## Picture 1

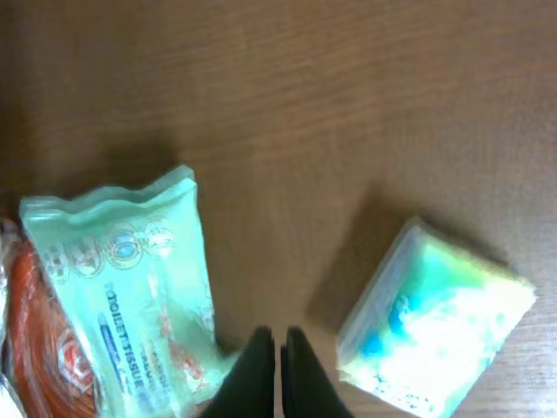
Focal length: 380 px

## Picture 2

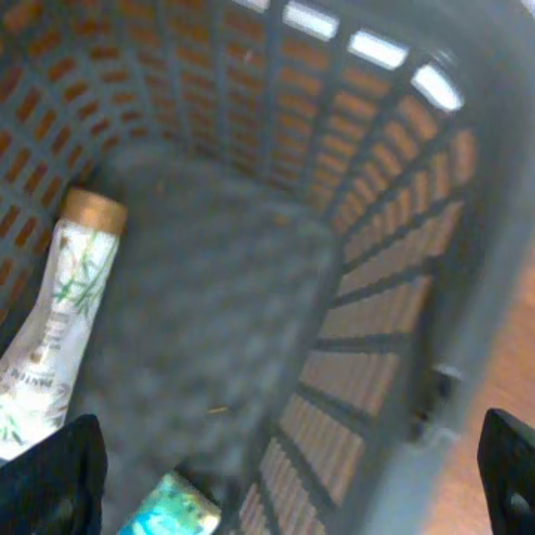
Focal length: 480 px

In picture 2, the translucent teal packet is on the left.
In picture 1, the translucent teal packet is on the right.
